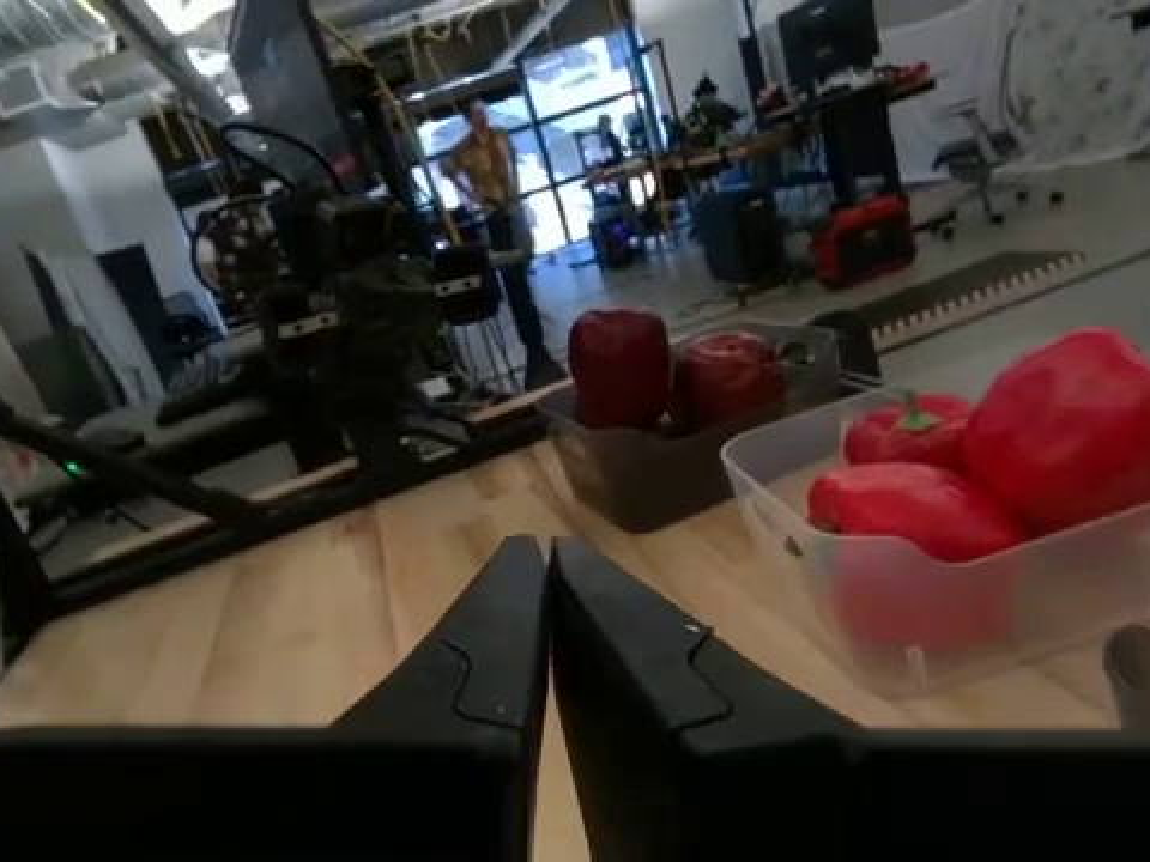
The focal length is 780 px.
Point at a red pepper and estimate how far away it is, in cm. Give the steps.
Location: (1088, 441)
Opposite edges: (1070, 337), (1125, 508)
Size in the image = √((1125 - 1070)² + (508 - 337)²) = 180 px
True size ≈ 7.0 cm
Depth = focal length × true size / size in the image = 780 × 7.0 / 180 = 30.3 cm
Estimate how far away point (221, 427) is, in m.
1.059
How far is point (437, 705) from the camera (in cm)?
6.2
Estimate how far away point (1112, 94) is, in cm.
485.2
